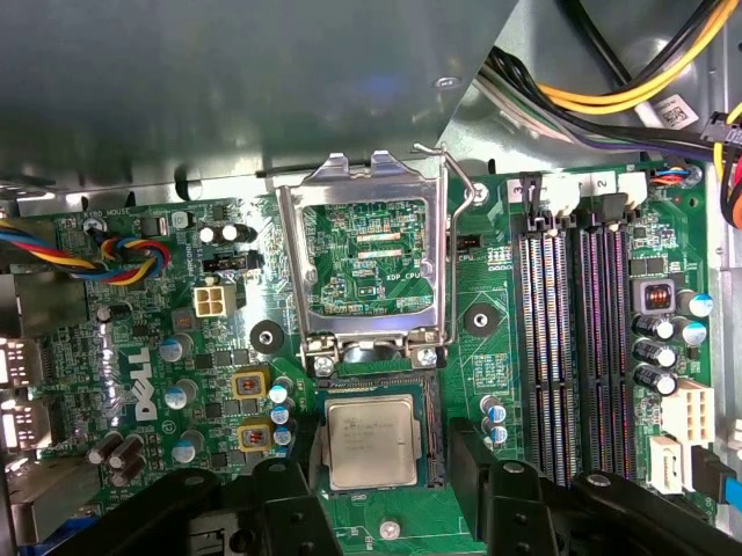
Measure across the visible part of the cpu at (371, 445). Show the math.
Real size: about 3.3 cm
Edges: (368, 396), (374, 488)
Size in pixels = sqrt((374 - 368)^2 + (488 - 396)^2) = 92 px
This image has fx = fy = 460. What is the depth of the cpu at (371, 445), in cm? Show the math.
Distance = focal length * real size / size in pixels = 460 * 3.3 / 92 = 16.5 cm
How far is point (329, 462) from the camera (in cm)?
16.0
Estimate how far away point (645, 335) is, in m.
0.155
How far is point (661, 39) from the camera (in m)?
0.162
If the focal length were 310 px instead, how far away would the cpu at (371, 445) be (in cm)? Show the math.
Distance = focal length * real size / size in pixels = 310 * 3.3 / 92 = 11.1 cm
